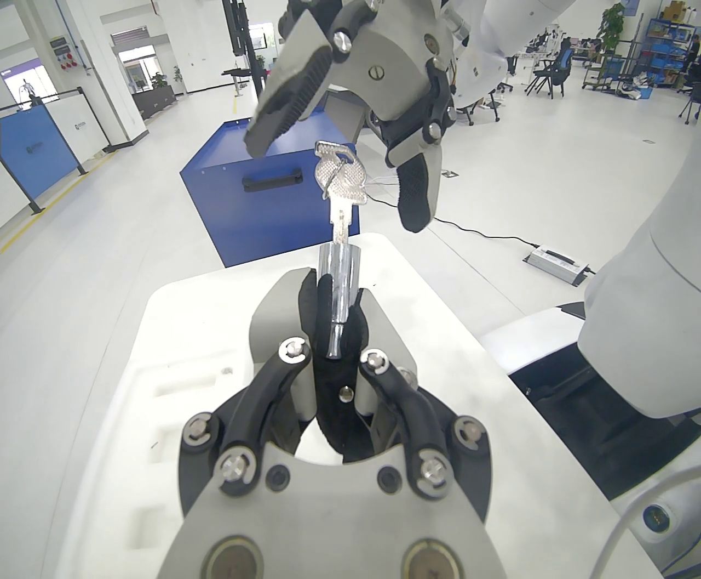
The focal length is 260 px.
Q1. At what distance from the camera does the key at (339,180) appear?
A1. 13.1 centimeters.

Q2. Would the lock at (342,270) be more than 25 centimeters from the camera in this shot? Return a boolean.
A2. False

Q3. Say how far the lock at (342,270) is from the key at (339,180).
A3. 5.1 centimeters.

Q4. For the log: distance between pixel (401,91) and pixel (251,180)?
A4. 54.4 centimeters.

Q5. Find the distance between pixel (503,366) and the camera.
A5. 65.7 centimeters.

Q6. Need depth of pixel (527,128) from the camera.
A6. 320.3 centimeters.

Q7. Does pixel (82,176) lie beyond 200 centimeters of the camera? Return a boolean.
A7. True

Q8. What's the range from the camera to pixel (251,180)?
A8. 60.6 centimeters.

